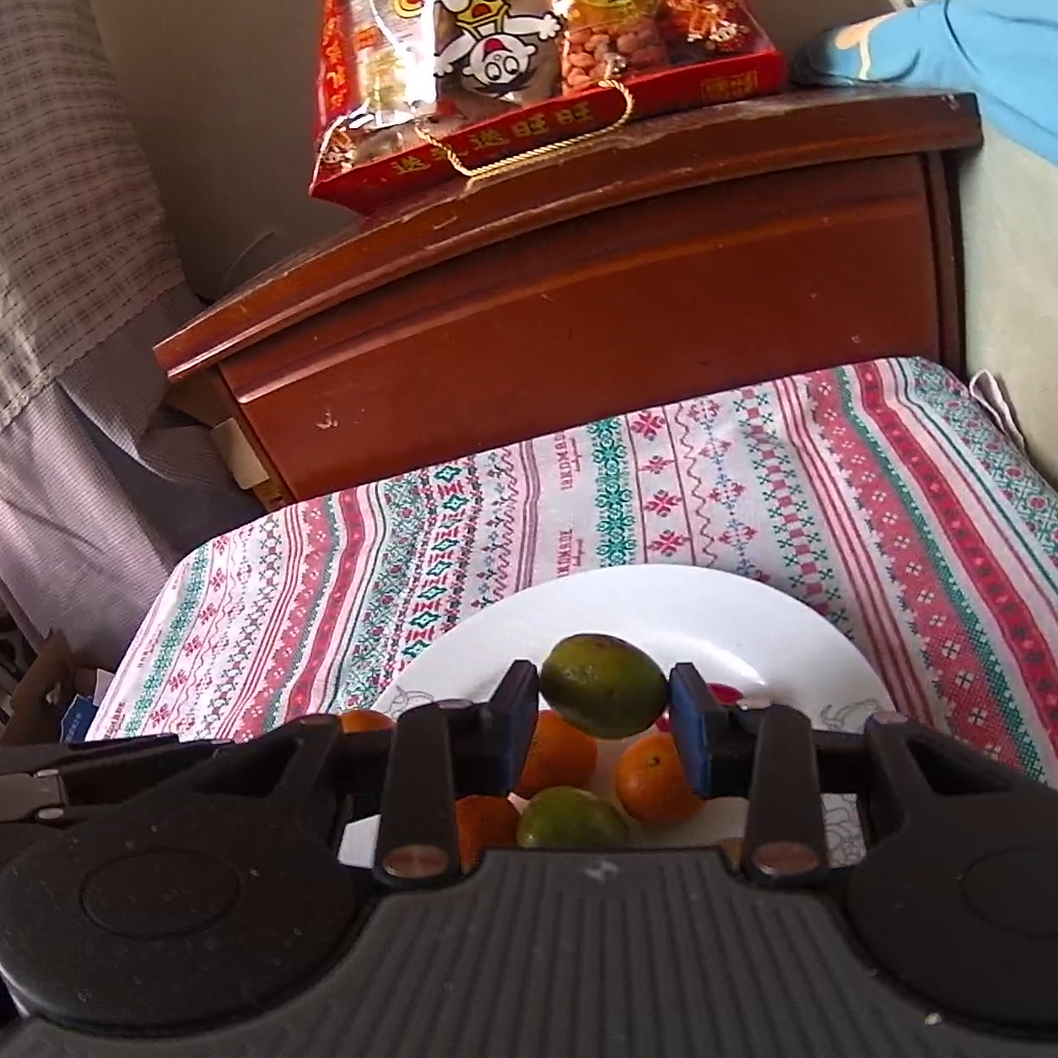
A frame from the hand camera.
would the green fruit located at column 606, row 686 be more than 4 cm across
Answer yes or no. No.
Could you estimate how far the red bag located at column 450, row 69 is from the camera? Tell me briefly. Its depth is about 37.7 cm.
